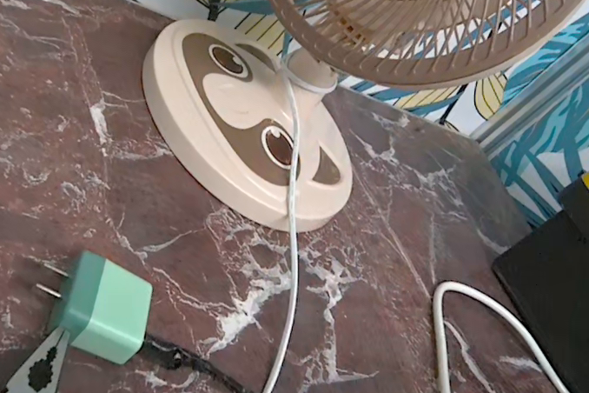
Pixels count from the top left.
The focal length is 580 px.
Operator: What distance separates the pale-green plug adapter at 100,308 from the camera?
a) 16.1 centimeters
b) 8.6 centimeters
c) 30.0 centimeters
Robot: c
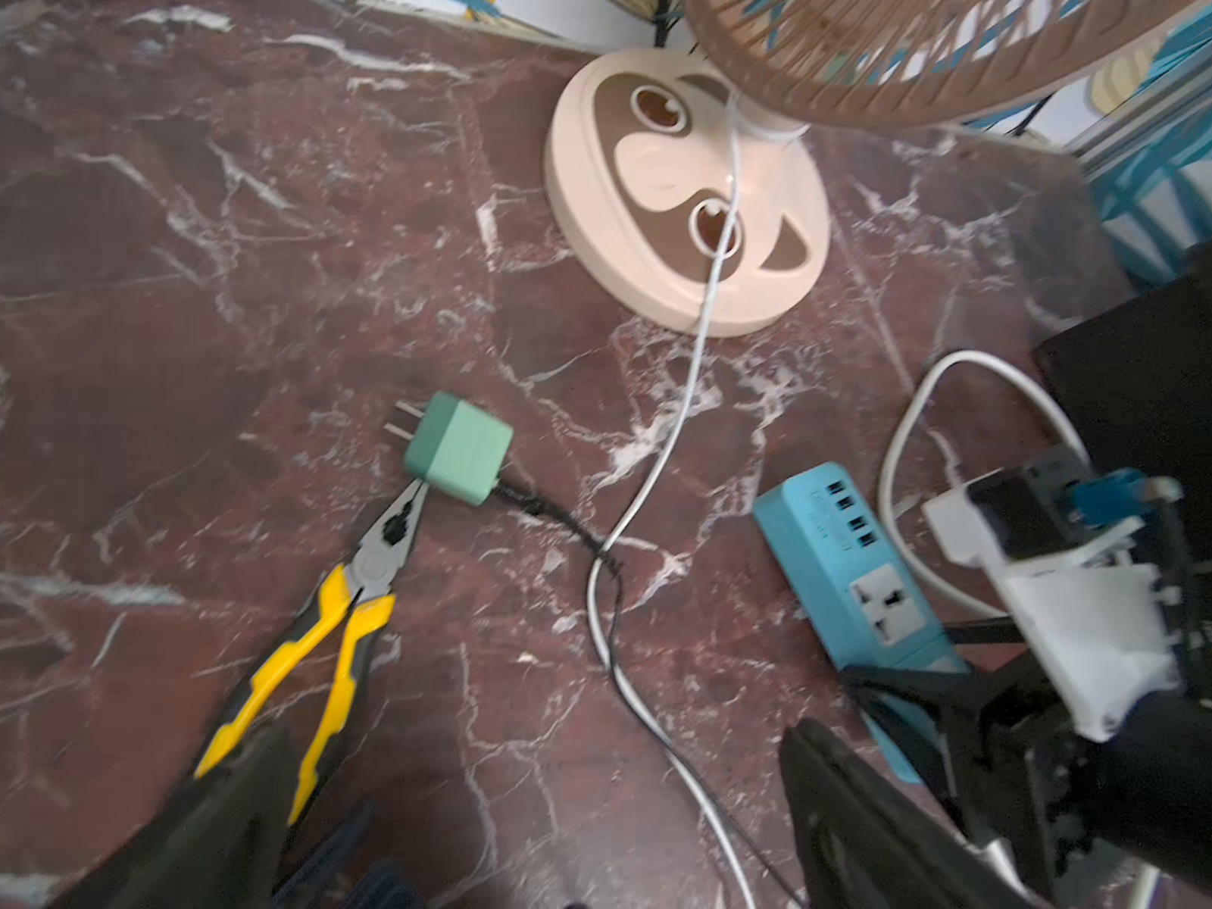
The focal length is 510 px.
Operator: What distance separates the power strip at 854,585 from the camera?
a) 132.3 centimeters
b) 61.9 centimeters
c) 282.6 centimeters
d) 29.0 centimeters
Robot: d
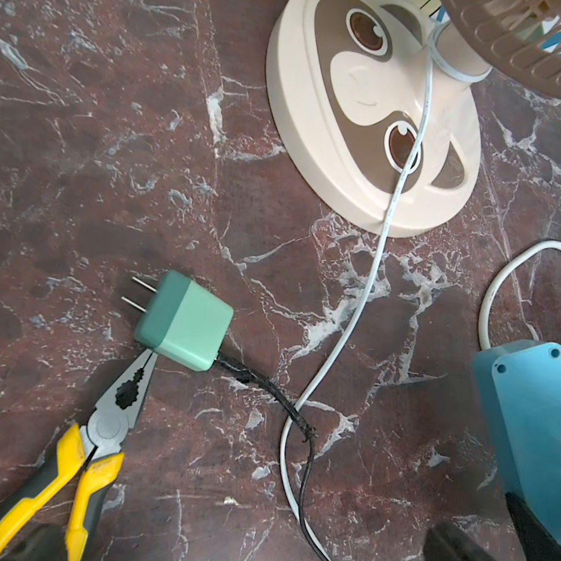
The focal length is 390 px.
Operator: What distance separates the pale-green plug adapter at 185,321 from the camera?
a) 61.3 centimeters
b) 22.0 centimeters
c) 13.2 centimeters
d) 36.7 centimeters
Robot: b
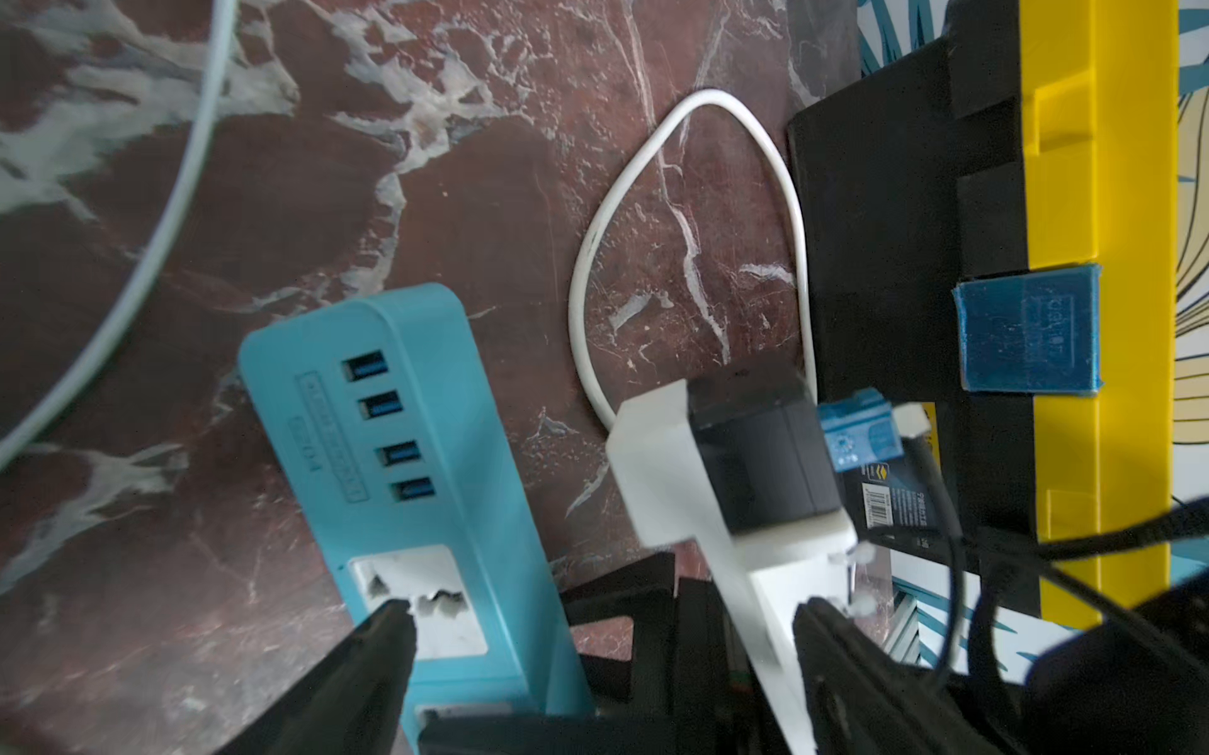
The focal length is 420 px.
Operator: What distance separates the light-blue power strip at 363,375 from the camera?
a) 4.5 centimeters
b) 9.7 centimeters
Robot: b
